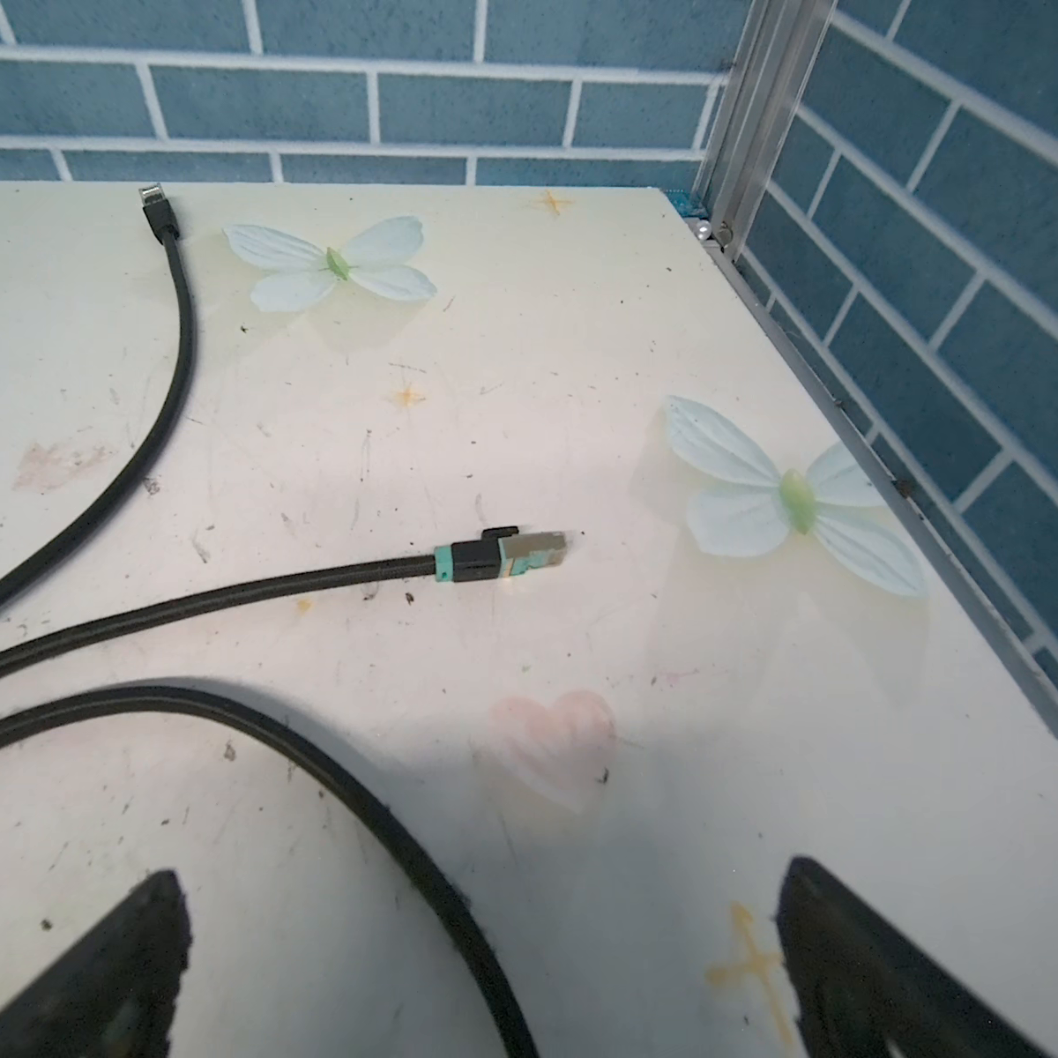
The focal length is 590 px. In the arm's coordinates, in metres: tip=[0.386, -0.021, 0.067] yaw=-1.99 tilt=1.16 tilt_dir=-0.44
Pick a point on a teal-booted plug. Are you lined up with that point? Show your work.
Teal-booted plug: at (507, 556)
Spot straight below the gripper: (458, 951)
Error right in the image ≈ 0.015 m
Error up in the image ≈ 0.102 m
Image right, in the arm's axes = (cos(yaw), sin(yaw)) = (cos(-1.99), sin(-1.99)) = (-0.407, -0.913)
Image up, in the arm's axes = (-sin(yaw), cos(yaw)) = (0.913, -0.407)
Move = error right · image right + error up · image up = 0.015 · (-0.407, -0.913) + 0.102 · (0.913, -0.407) = (0.087, -0.055) m
New position = tip + move = (0.386, -0.021) + (0.087, -0.055) = (0.473, -0.076) m
Distance to move = √(0.087² + (-0.055)²) = 0.103 m
Lined up (within 0.02 m)? 0.103 ≥ 0.02, so no
